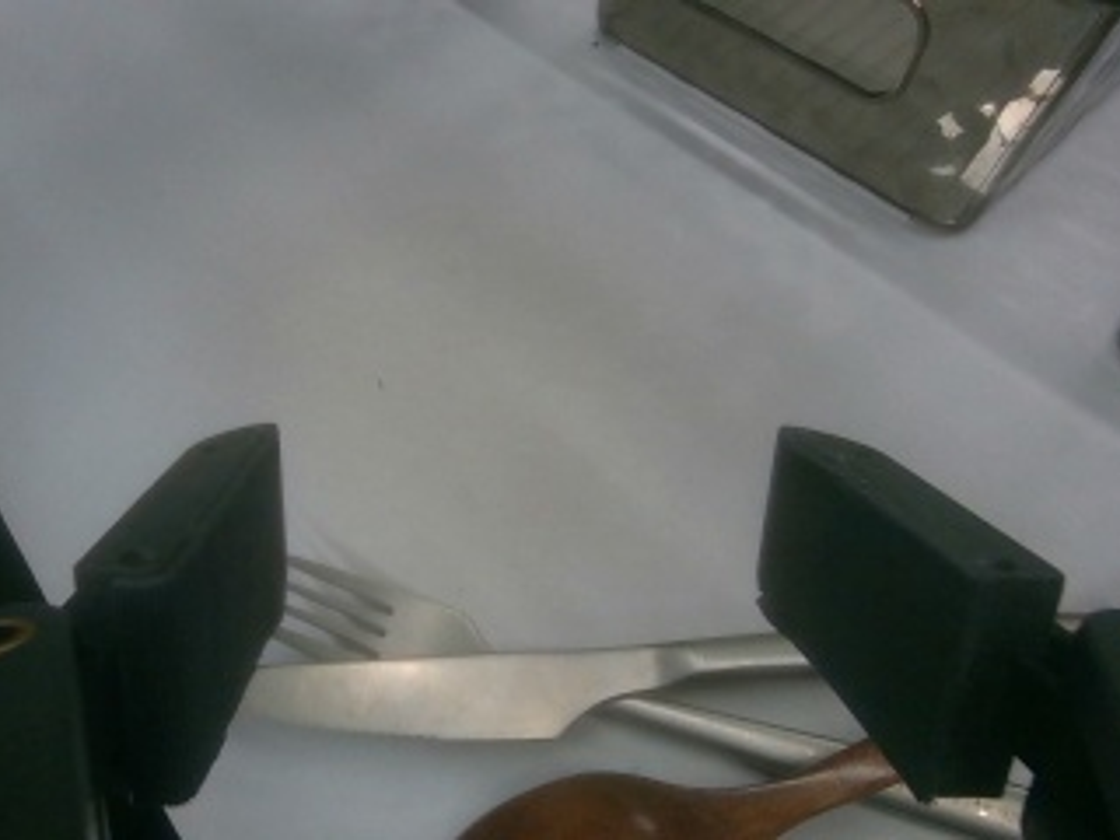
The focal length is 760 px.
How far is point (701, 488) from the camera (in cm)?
20.3
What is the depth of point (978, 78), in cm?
18.8
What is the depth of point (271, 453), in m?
0.093
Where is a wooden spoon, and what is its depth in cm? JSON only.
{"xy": [593, 806], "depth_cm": 15.7}
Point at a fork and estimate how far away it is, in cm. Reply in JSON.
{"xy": [369, 621], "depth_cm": 19.2}
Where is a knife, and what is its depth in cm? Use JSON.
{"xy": [495, 694], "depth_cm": 17.7}
